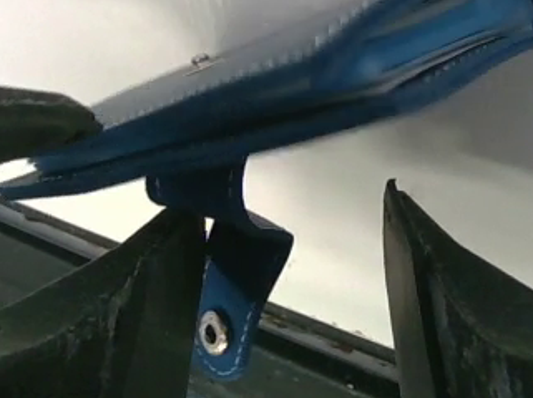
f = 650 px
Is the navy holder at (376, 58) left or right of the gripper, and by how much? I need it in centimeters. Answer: right: 1.5
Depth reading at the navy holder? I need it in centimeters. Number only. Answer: 10.3
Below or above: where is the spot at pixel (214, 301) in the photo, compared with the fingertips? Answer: below
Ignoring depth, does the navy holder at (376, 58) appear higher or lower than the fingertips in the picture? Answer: higher
